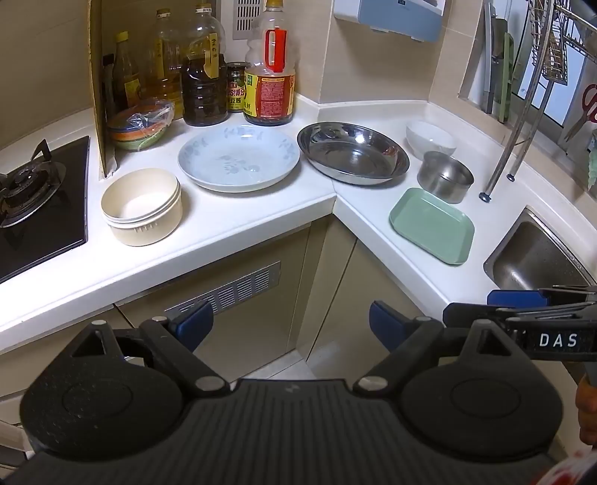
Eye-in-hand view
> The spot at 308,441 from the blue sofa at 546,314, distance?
I can't find the blue sofa in this picture.
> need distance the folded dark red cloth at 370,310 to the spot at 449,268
There isn't a folded dark red cloth in this view.
